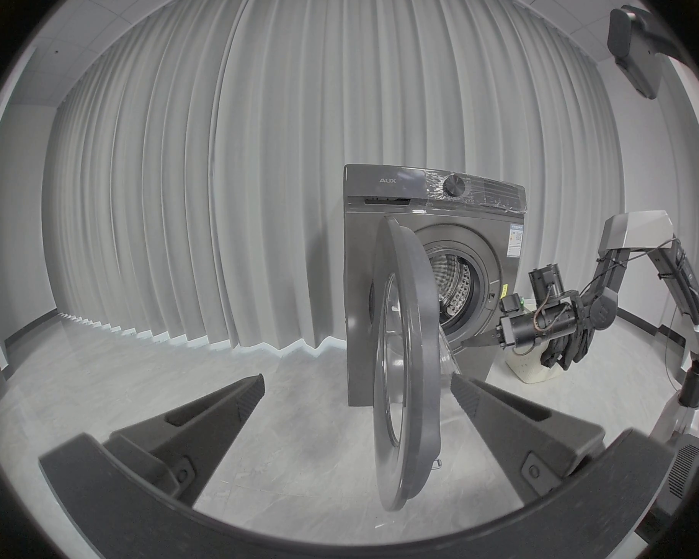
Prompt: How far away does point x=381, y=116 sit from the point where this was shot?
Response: 79.1 cm

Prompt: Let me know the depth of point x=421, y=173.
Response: 47.6 cm

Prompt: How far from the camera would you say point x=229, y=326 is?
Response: 100.4 cm

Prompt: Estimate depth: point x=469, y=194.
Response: 48.3 cm

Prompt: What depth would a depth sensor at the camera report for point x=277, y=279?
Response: 96.2 cm

